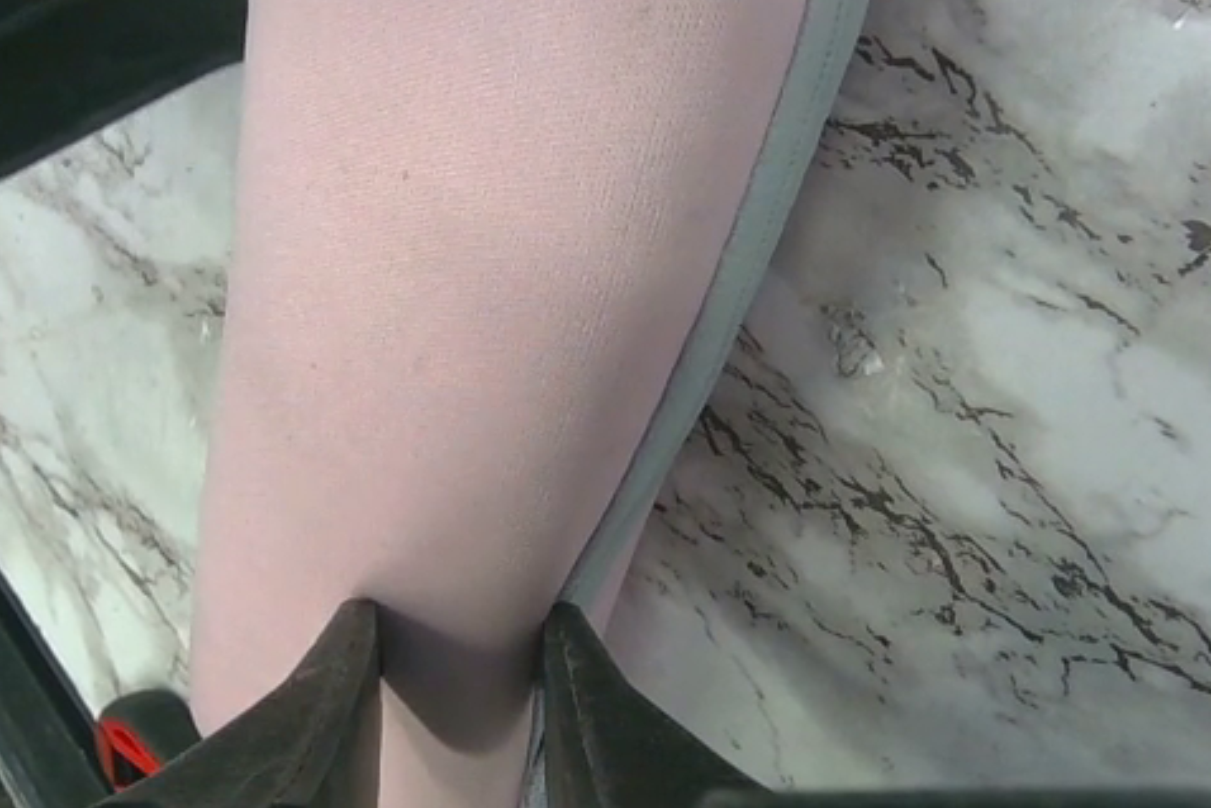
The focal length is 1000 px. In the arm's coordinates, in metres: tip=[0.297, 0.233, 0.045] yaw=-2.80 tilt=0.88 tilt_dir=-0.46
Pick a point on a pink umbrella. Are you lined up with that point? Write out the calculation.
Pink umbrella: at (485, 211)
Spot straight below the gripper: (475, 625)
Offset right in the image ≈ 0.017 m
Offset up in the image ≈ 0.060 m
Image right, in the arm's axes = (cos(yaw), sin(yaw)) = (cos(-2.80), sin(-2.80)) = (-0.942, -0.335)
Image up, in the arm's axes = (-sin(yaw), cos(yaw)) = (0.335, -0.942)
Move = offset right × image right + offset up × image up = 0.017 × (-0.942, -0.335) + 0.060 × (0.335, -0.942) = (0.004, -0.062) m
Target = tip + move = (0.297, 0.233) + (0.004, -0.062) = (0.301, 0.171) m
Length of the move = √(0.004² + (-0.062)²) = 0.062 m
Lined up (within 0.02 m)? 0.062 ≥ 0.02, so no
